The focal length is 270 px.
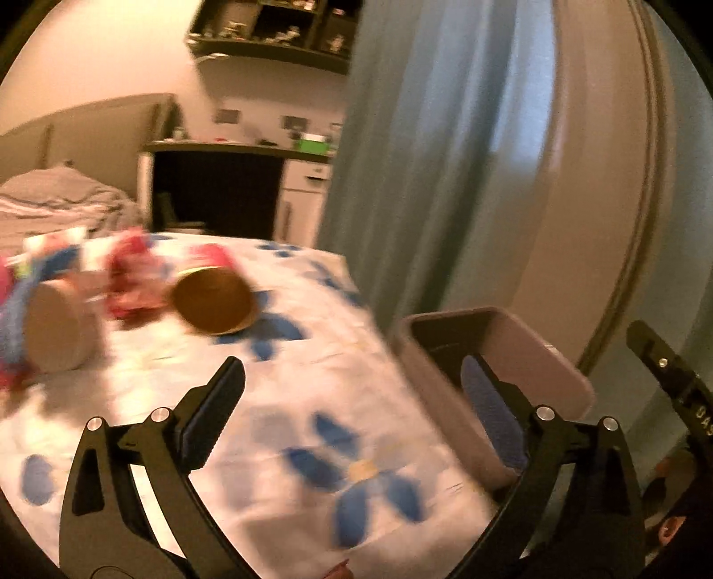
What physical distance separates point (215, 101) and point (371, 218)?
1.353 meters

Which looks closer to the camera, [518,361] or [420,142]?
[518,361]

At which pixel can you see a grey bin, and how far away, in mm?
(534, 357), 332 mm

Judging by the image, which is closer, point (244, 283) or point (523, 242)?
point (244, 283)

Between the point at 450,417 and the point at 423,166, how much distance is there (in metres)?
0.619

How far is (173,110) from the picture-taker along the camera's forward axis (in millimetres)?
1113

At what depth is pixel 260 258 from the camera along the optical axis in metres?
0.367

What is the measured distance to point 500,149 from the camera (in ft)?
1.631

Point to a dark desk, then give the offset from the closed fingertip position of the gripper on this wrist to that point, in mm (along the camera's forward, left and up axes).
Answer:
(222, 186), offset (1147, 705, 559)

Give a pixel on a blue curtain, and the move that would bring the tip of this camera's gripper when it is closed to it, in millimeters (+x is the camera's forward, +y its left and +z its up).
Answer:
(424, 155), offset (509, -186, 372)

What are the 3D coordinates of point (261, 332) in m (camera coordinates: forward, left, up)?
(0.232, 0.083, -0.043)

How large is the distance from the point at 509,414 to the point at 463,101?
673 millimetres

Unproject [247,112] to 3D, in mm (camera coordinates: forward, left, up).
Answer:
(1382, 669, 1088)

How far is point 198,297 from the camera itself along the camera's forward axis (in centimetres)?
19.1

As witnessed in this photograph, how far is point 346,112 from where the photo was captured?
1.051 meters

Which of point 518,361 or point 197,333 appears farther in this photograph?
point 518,361

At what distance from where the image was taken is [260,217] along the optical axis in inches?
53.35

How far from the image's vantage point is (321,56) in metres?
1.159

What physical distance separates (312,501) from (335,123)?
1937 mm

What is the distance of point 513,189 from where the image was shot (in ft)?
1.564

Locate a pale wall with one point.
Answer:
(601, 178)
